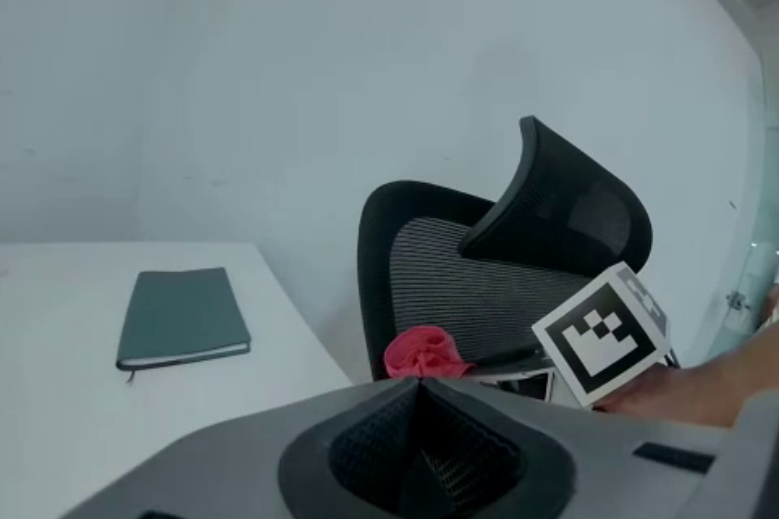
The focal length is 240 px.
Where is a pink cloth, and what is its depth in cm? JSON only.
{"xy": [424, 351], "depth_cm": 23.5}
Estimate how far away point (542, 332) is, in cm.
14.9
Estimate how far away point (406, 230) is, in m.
0.256
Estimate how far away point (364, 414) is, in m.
0.071
